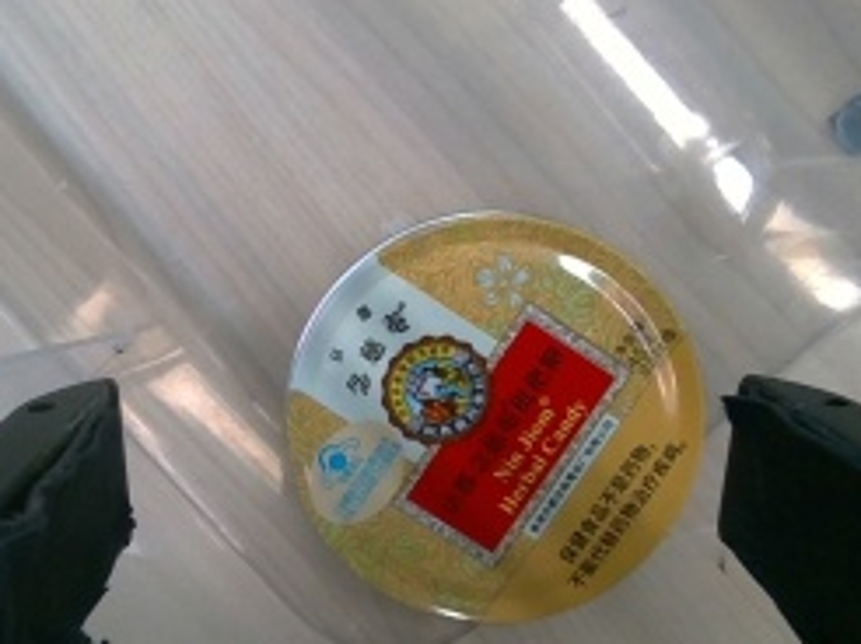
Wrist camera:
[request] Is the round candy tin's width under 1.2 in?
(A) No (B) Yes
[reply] A
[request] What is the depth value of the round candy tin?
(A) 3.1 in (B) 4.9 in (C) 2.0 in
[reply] B
